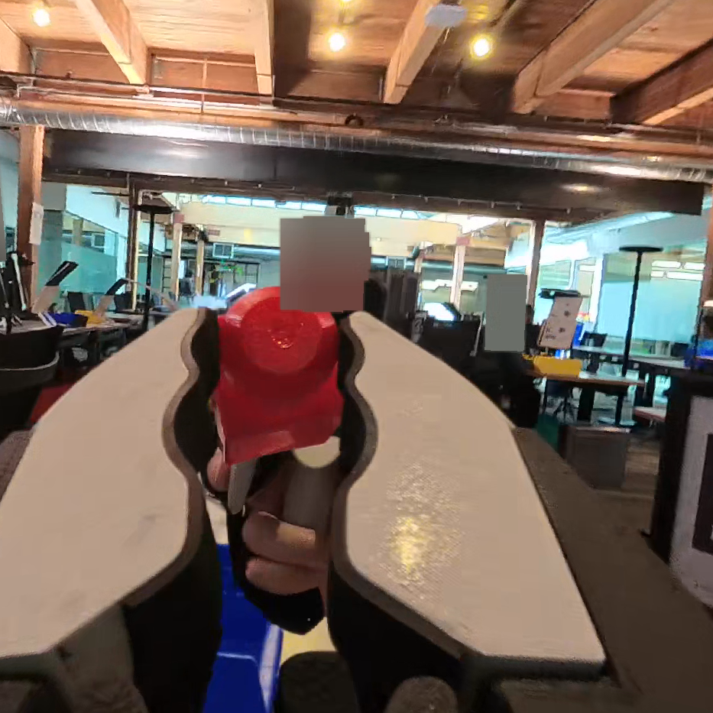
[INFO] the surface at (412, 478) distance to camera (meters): 0.09
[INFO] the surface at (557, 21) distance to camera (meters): 5.09
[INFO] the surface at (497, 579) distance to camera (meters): 0.07
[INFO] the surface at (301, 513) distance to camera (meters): 0.28
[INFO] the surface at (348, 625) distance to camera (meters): 0.07
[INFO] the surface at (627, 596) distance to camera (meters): 0.07
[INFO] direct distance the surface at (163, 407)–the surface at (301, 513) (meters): 0.20
